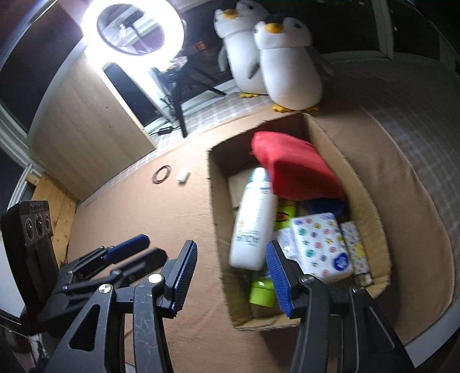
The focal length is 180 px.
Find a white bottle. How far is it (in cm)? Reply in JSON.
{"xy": [253, 221], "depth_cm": 20.3}
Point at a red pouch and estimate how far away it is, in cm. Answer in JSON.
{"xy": [293, 169], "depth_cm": 18.1}
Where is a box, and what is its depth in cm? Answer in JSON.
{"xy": [218, 201], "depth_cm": 23.6}
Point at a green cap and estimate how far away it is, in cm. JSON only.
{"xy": [262, 293], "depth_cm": 17.1}
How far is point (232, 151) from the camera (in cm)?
28.2
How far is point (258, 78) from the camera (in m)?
0.348
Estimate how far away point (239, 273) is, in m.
0.194
